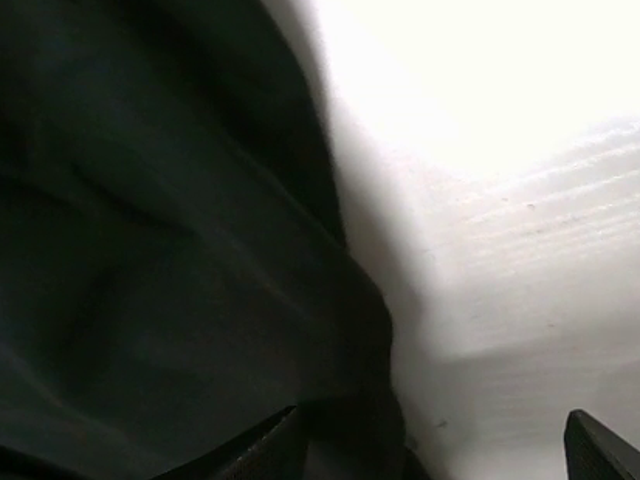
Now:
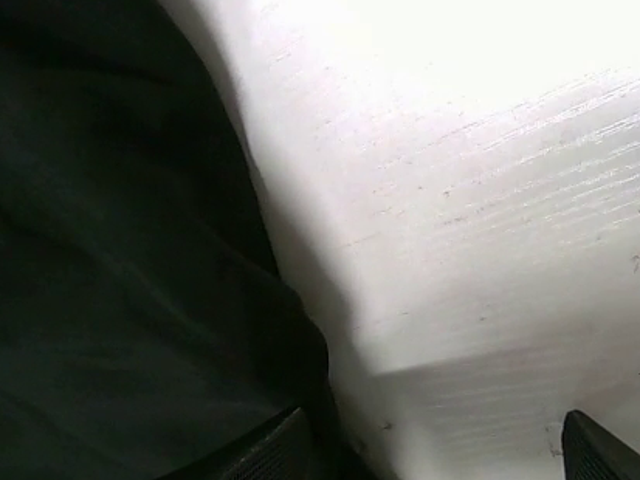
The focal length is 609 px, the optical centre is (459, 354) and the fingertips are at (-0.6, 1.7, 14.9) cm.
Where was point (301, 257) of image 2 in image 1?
[379, 256]
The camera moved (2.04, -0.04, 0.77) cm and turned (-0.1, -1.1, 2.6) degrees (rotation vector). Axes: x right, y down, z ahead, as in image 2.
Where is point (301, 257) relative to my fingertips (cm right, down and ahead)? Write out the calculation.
In image 1: (379, 256)
Lens distortion: small
Without the rotation = (379, 256) rotated by (0.1, 1.1, -2.6) degrees = (386, 259)
Disparity in x = 386 − 301 = 85 px
Pixels from centre = 386 − 459 = -73 px
Depth = (focal length × move right − pixels from centre × move ahead) / disparity = (609 × 2.04 − (-73) × 0.77) / 85 = (1242.36 − (-56.21)) / 85 = 1298.57 / 85 = 15.3 cm
Right of the camera = (x − centre x) × depth / focal length = (301 − 459) × 15.3 / 609 = -4.0 cm
Down from the camera = (y − centre y) × depth / focal length = (257 − 354) × 15.3 / 609 = -2.4 cm
From the fingertips = (right, down, depth) − fingertips = (-4.0, -2.4, 15.3) − (-0.6, 1.7, 14.9) = (-3.4, -4.1, 0.4) cm
Would closing now pinch that exact spot? no
